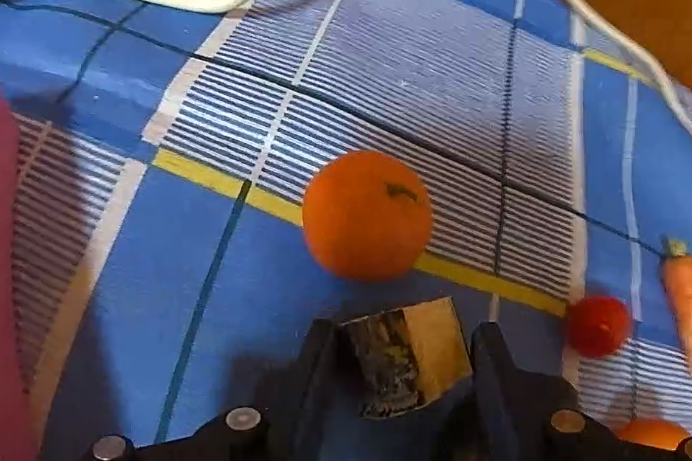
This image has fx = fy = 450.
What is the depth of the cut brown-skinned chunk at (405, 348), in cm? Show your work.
Physical span: about 2.6 cm
Edge pixels: (394, 308), (423, 408)
Span in the image = sqrt((423 - 394)^2 + (408 - 308)^2) = 104 px
Depth = focal length * physical span / span in the image = 450 * 2.6 / 104 = 11.2 cm
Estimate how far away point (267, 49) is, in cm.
17.0
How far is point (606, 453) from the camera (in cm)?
6.3
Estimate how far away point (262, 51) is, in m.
0.168
